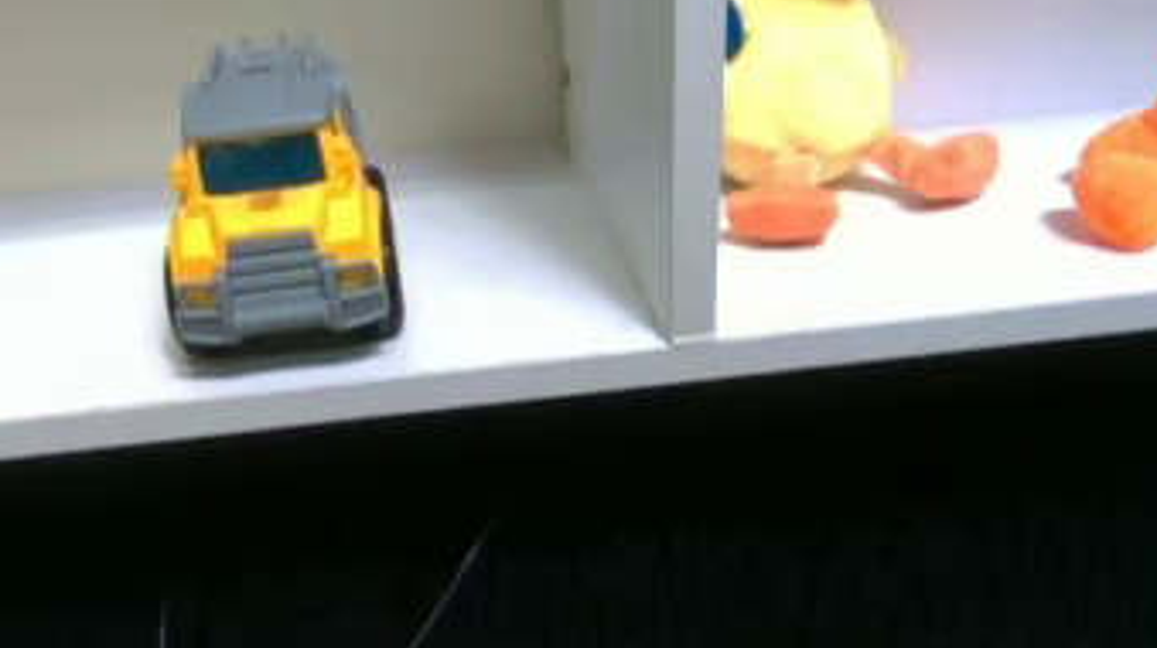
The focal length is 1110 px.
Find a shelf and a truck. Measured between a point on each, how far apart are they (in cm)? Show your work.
Shelf: at (418, 342), depth ≈ 31.0 cm
Truck: at (278, 199), depth ≈ 28.6 cm
Gap across the image ≈ 4.9 cm
Depth gap = 31.0 - 28.6 = 2.4 cm
Total distance = sqrt(gap across the image^2 + depth gap^2) = sqrt(4.9^2 + 2.4^2) = 5.5 cm
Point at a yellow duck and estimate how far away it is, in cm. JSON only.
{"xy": [813, 35], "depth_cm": 34.0}
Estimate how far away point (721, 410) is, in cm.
44.2
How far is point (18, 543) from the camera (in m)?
0.411
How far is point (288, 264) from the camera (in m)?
0.281
